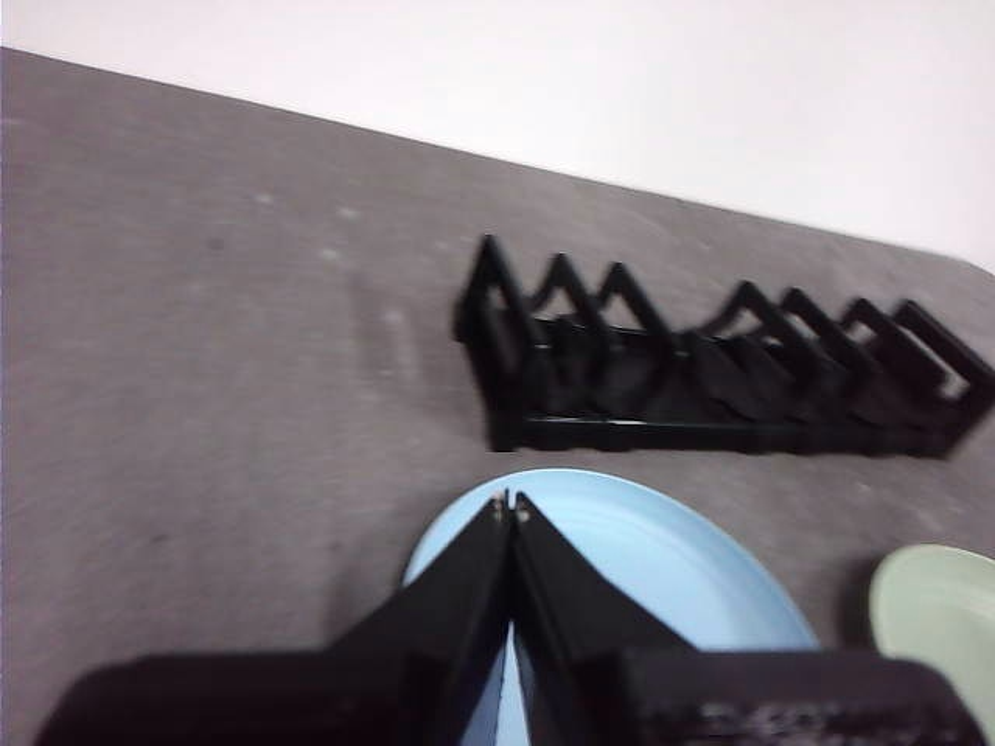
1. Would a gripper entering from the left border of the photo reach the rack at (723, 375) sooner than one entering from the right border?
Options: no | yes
no
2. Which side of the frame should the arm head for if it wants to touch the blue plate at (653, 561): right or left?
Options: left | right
right
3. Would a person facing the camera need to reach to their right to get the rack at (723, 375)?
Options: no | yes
no
